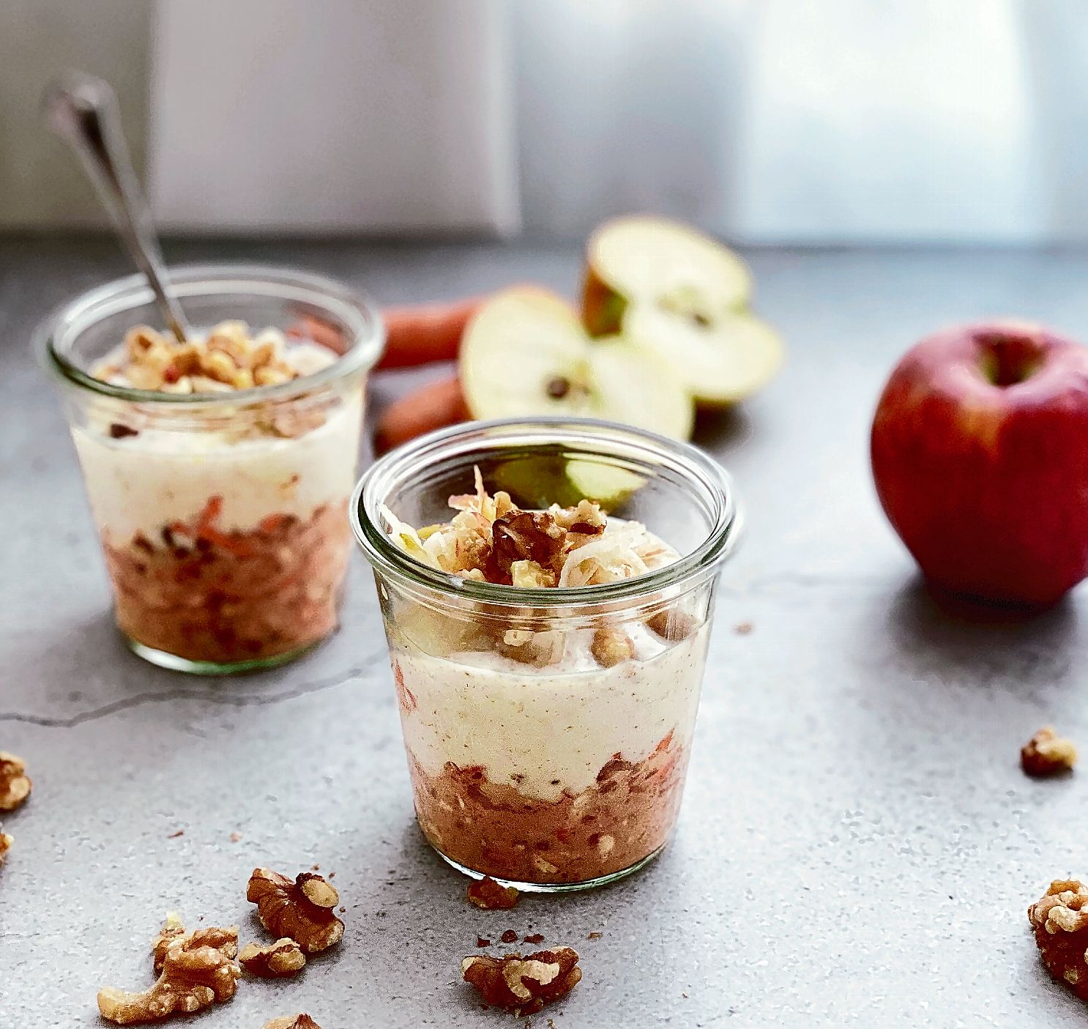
What is the distance between the camera and the layered dessert in jar at pixel column 544, row 688 (m)? A rough figure will do. -> 0.44 meters.
What is the distance between the camera and the point at column 763, row 737 (m)? A rough figure will do. -> 0.52 meters.
Is it the metal spoon at pixel column 112, row 176 or the carrot at pixel column 425, row 332 that's farther from the camera? -> The carrot.
Give me the range from the camera to the scattered nut piece at pixel column 179, row 978. Give it in m. A rough figure will do. -> 0.44 meters.
Out of the apple slice at pixel column 564, row 367 and the small glass jar at pixel column 550, row 660, which one is the farther away? -> The apple slice.
I need to know which of the point at column 498, row 124 and the point at column 344, row 714 is farther from the camera. -> The point at column 498, row 124.
How far into the scene is the point at column 208, row 166, counting from the camera (m)? A rough figure will do. -> 0.80 meters.
